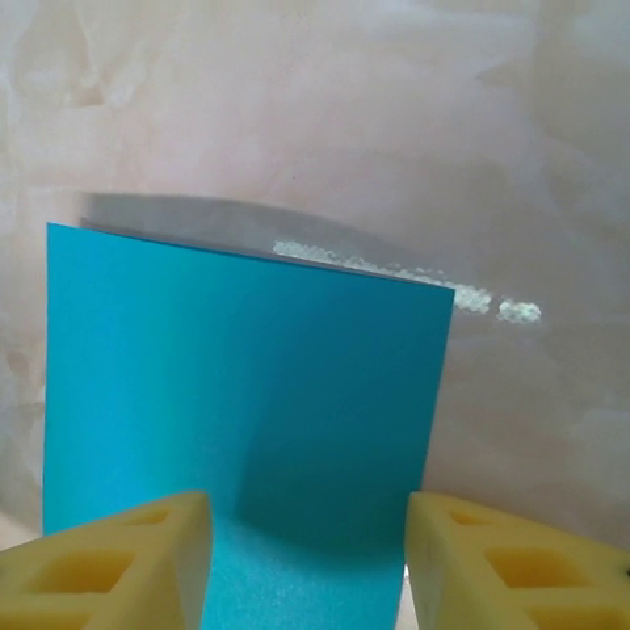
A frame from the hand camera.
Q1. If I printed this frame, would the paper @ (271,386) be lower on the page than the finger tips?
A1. No.

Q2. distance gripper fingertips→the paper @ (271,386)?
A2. About 0.026 m from the paper @ (271,386).

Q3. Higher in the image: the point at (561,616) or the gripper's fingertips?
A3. In the image, the gripper's fingertips appear higher than the point at (561,616).

